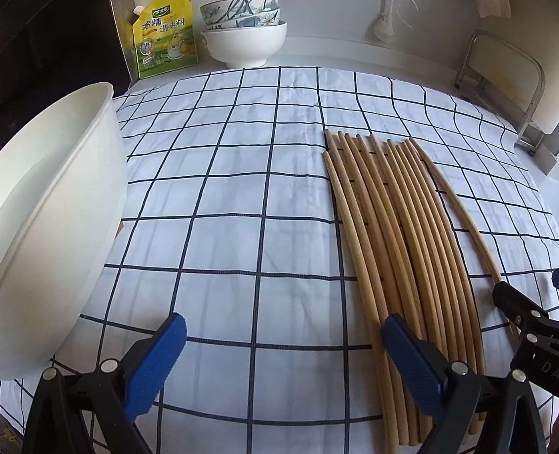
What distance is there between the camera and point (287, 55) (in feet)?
1.241

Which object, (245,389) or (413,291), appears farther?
(413,291)

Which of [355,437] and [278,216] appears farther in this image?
[278,216]

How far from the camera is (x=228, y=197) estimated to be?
16.6 cm

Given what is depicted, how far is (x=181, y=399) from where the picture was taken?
92 millimetres

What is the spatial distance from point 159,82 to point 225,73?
16.1cm

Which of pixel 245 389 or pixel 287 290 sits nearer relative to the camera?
pixel 245 389

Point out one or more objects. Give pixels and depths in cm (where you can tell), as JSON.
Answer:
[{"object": "large white tub", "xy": [33, 235]}, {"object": "white checked cloth", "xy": [221, 187], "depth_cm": 17.2}, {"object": "yellow pouch", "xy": [163, 35]}]

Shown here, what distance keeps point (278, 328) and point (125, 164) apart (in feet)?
0.549

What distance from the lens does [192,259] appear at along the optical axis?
139 mm

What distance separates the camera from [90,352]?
0.101 metres

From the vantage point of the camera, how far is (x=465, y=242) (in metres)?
0.145

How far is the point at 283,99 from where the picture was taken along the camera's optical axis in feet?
0.821

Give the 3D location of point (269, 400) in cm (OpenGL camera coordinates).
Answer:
(-0.5, -8.1, -9.4)

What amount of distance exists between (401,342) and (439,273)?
6.5 cm

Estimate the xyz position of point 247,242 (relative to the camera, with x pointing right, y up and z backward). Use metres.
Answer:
(-0.019, -0.009, -0.145)

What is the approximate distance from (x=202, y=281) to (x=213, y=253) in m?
0.019

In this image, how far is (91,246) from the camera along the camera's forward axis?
0.110m
